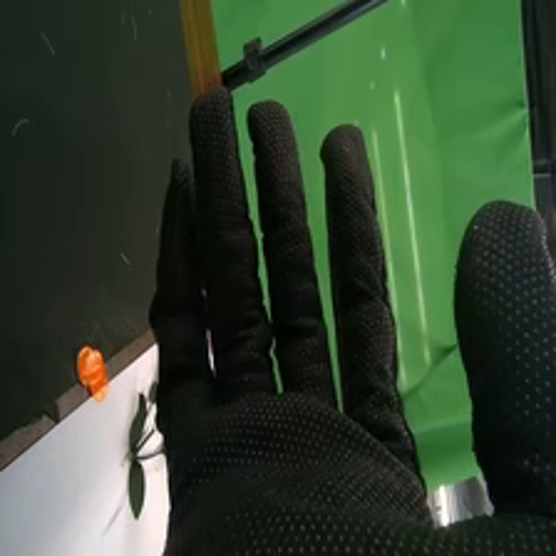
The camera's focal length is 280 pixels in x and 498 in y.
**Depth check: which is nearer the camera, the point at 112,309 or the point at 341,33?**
point at 112,309

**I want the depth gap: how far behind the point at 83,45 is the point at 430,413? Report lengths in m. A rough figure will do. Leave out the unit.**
1.1

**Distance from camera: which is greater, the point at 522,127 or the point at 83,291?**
point at 522,127

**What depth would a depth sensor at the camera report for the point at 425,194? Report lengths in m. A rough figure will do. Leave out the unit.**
1.3

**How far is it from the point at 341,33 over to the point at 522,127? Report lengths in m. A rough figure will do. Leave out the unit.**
0.8

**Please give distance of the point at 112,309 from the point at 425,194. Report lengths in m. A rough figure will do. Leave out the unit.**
1.4

